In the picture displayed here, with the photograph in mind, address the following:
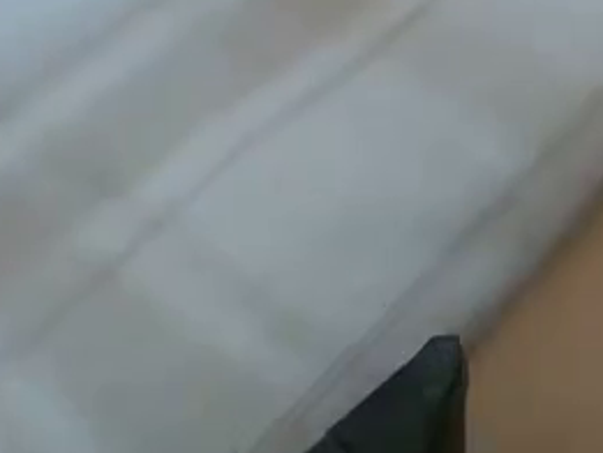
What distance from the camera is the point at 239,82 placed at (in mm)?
157

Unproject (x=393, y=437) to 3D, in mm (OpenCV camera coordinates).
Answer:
(9, 20, 72)

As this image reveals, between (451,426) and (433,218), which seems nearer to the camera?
(451,426)

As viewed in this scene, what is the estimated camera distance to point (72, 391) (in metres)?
0.134

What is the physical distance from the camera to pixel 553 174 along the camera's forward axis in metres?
0.142

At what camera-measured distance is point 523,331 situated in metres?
0.131

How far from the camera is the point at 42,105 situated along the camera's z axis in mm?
158

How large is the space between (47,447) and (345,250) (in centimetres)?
5.8

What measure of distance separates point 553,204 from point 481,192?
1.4cm

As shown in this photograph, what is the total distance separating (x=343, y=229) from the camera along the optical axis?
14.2 centimetres

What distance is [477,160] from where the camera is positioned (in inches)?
5.72

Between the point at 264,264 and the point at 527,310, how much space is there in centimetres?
4.9

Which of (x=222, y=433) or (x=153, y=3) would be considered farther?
(x=153, y=3)

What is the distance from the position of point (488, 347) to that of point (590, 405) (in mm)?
21

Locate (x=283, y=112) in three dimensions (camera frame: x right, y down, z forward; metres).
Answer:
(-0.003, -0.023, 0.153)

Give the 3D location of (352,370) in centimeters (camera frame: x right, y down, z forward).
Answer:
(0.9, 2.5, 13.0)

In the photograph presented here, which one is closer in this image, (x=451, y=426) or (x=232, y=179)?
(x=451, y=426)

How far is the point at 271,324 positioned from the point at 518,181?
5.5 centimetres

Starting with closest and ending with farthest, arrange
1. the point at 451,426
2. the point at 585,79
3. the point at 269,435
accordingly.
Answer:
the point at 451,426, the point at 269,435, the point at 585,79

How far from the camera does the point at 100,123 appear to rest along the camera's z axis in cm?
15.6

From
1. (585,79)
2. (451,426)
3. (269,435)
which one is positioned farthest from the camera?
(585,79)

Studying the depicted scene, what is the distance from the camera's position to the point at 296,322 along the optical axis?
0.443 ft

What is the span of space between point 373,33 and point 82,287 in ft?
0.249
